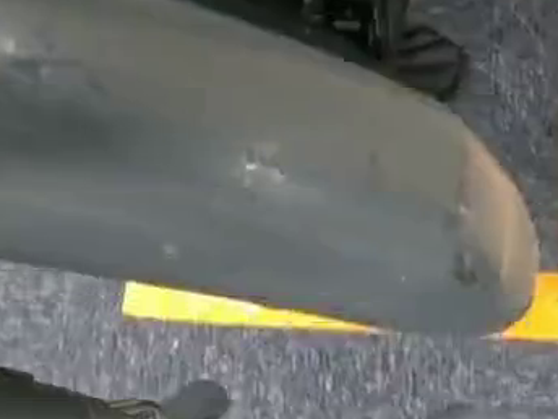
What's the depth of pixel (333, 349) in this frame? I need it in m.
About 0.747 metres from the camera.
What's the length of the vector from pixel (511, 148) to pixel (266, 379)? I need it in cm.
About 36.1 centimetres apart.
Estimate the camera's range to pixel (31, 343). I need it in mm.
The camera is 914 millimetres from pixel (31, 343).
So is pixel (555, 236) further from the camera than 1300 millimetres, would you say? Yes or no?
No
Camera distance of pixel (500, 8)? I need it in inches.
Depth: 30.6 inches.
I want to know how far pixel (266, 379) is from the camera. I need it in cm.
Approximately 76.8 centimetres.
